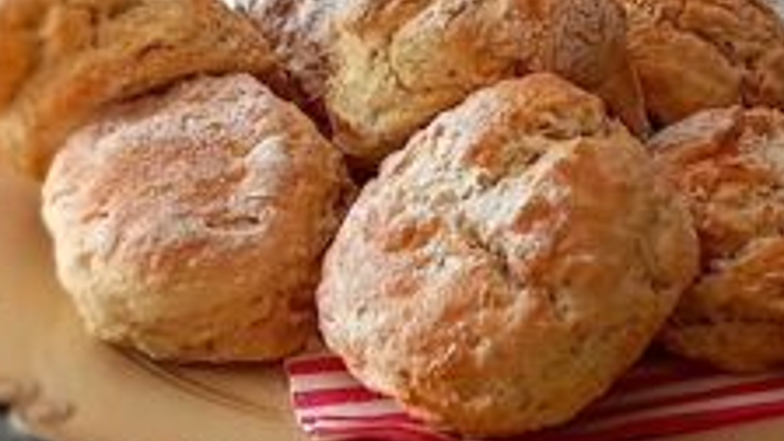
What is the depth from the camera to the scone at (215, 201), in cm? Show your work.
Opposite edges: (39, 193), (353, 193)
Actual size across the view ≈ 11.1 cm
Size in pixels = 353 − 39 = 314 px
Focal length ≈ 1530 px
Depth = focal length × actual size ÷ size in pixels = 1530 × 11.1 ÷ 314 = 54.1 cm
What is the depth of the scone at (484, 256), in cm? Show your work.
Opposite edges: (370, 391), (636, 139)
Actual size across the view ≈ 12.1 cm
Size in pixels = √((636 − 370)² + (391 − 139)²) = 366 px
Depth = focal length × actual size ÷ size in pixels = 1530 × 12.1 ÷ 366 = 50.6 cm
